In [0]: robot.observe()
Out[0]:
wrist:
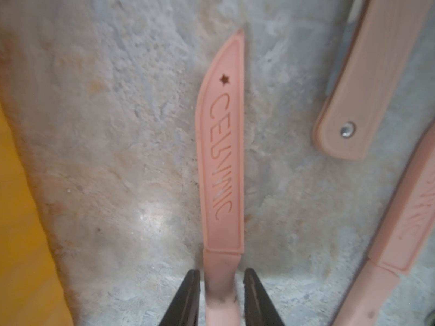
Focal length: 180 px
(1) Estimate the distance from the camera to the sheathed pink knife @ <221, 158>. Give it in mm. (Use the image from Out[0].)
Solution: about 76 mm
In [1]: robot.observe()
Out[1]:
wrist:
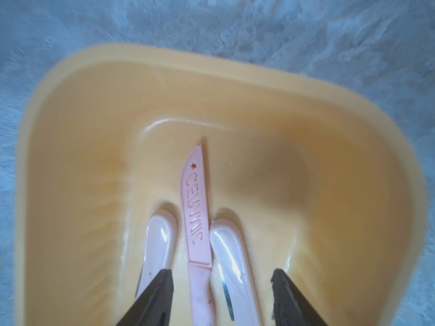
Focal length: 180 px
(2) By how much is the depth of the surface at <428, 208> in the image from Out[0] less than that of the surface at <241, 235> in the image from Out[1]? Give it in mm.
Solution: 57 mm
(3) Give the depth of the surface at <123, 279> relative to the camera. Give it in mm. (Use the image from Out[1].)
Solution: about 153 mm
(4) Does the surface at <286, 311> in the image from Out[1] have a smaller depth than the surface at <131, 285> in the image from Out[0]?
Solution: yes
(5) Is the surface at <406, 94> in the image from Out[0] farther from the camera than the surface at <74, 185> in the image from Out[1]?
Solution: no
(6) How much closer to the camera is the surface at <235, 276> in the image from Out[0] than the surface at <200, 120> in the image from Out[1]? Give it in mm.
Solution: 29 mm
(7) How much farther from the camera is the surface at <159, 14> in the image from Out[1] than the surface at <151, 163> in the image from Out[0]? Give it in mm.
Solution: 50 mm
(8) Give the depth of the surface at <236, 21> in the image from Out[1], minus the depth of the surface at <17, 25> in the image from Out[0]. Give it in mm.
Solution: 55 mm
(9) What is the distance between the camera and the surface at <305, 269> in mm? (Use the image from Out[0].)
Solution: about 97 mm
